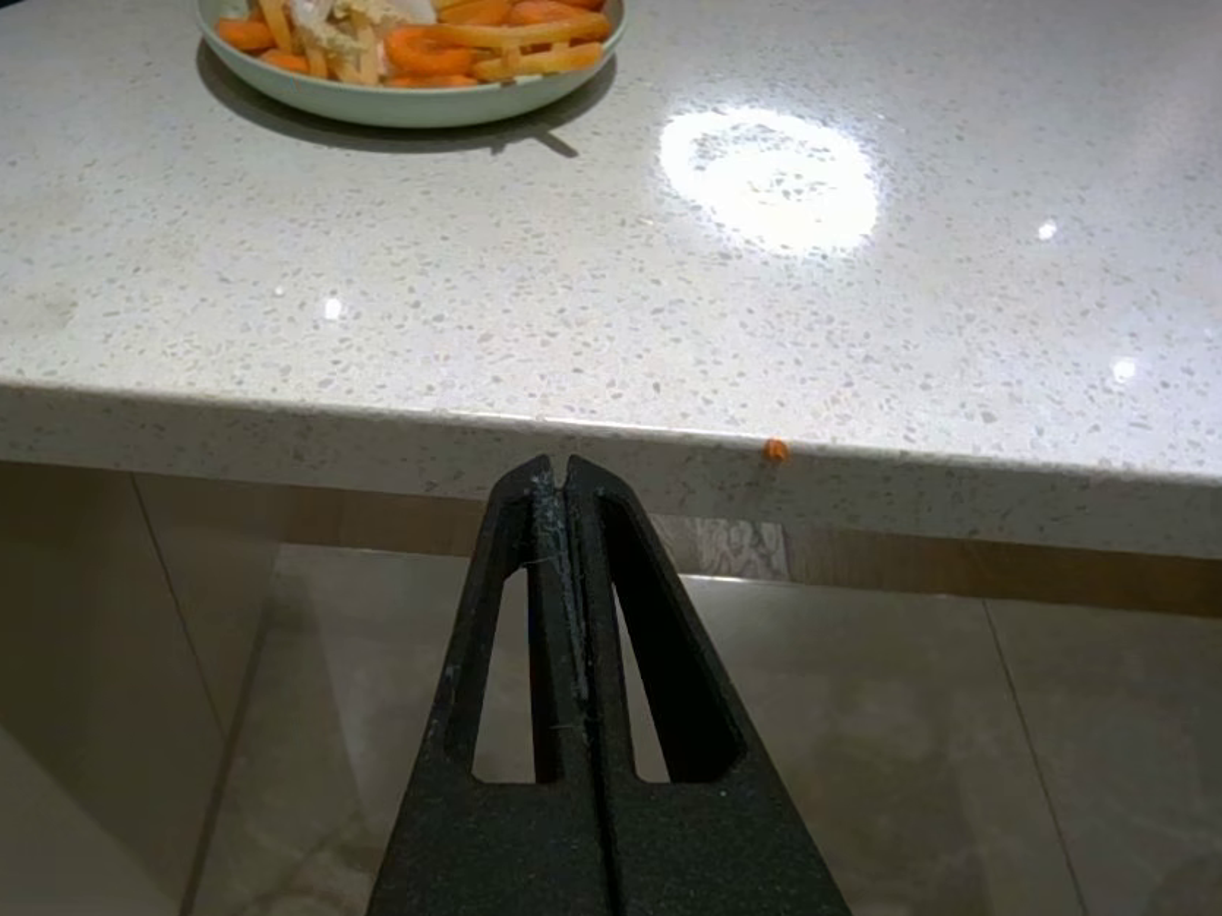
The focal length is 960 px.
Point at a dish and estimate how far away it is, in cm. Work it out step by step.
Location: (435, 100)
Edges: (224, 64), (603, 64)
Size in pixels = 603 - 224 = 379 px
True size ≈ 15.8 cm
Depth = focal length * true size / size in pixels = 960 * 15.8 / 379 = 40.0 cm
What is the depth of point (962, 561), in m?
1.416
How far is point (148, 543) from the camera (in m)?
0.764
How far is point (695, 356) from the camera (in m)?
0.308
